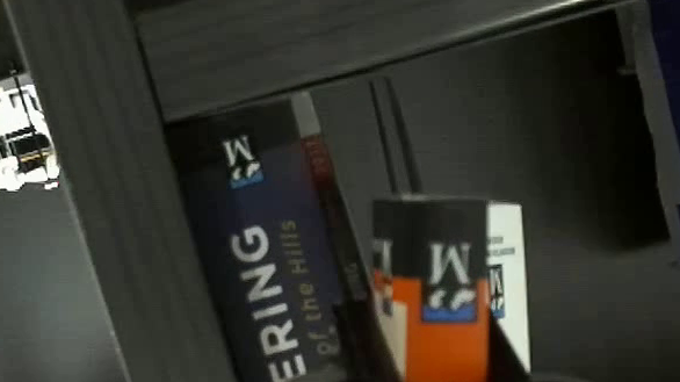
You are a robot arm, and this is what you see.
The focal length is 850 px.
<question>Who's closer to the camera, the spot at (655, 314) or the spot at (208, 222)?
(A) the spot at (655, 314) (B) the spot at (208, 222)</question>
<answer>(B)</answer>
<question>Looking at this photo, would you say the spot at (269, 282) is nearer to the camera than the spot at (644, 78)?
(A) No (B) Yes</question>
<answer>(B)</answer>
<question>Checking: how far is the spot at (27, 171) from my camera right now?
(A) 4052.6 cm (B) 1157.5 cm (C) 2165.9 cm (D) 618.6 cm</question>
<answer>(D)</answer>
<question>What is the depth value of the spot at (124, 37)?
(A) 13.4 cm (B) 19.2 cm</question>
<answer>(B)</answer>
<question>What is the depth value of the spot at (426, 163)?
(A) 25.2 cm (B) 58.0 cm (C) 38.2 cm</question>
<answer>(B)</answer>
